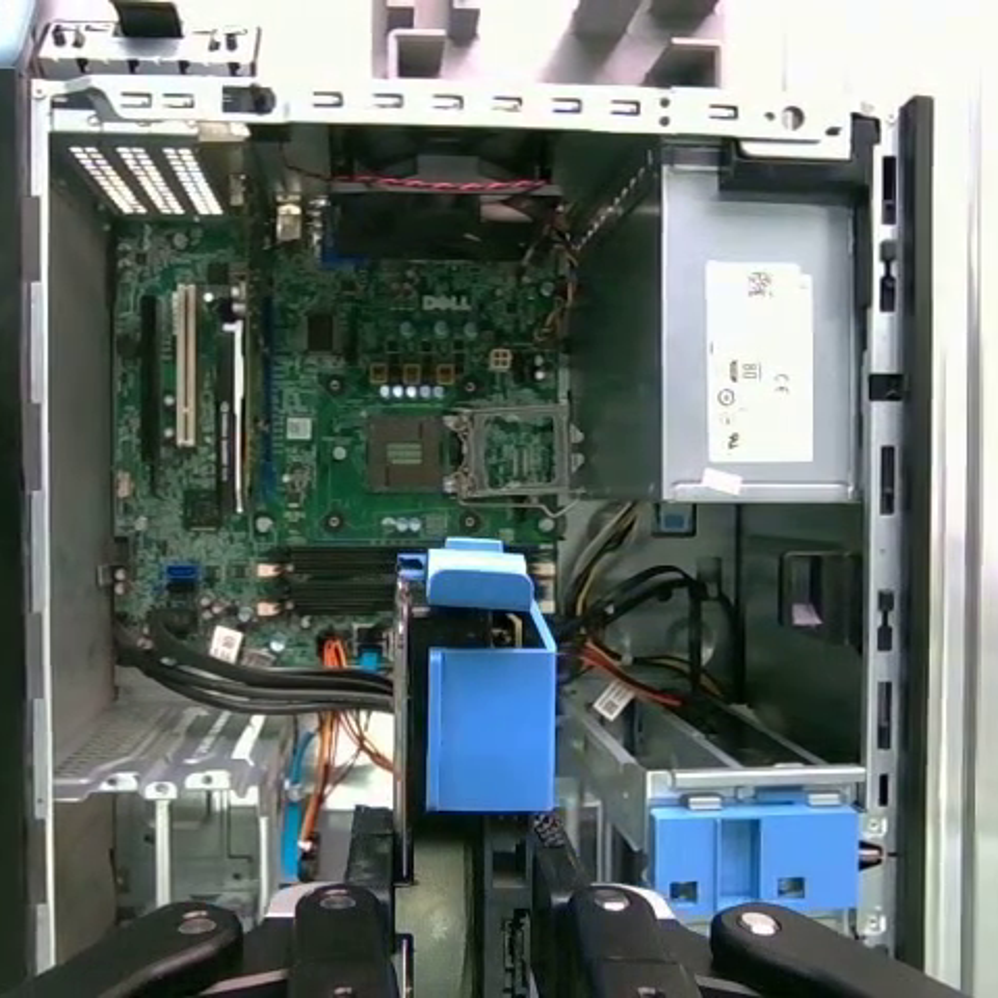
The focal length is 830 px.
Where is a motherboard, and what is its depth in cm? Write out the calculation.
Location: (323, 416)
Edge pixels: (115, 436), (568, 436)
Apparent span = 568 - 115 = 453 px
Actual span ≈ 24.4 cm
Distance from the camera = focal length * actual span / apparent span = 830 * 24.4 / 453 = 44.7 cm
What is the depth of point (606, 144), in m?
0.317
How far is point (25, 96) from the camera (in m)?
0.295
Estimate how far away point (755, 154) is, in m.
0.309
